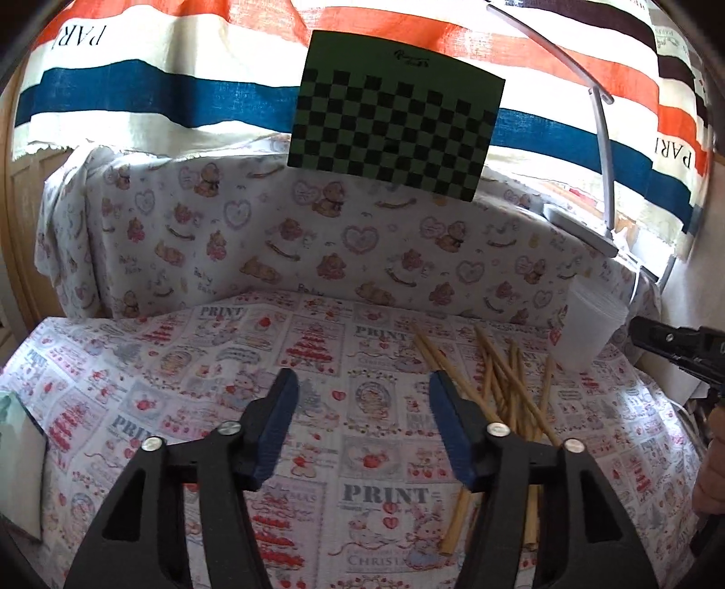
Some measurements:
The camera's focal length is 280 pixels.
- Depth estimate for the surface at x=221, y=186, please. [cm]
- 24.0 cm
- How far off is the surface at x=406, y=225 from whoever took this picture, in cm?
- 27.2 cm
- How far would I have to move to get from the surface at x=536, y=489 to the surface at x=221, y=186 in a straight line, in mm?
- 385 mm
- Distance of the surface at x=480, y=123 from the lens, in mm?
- 192 mm
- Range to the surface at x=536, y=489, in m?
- 0.139 m
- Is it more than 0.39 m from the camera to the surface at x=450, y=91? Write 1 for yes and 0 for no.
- 0
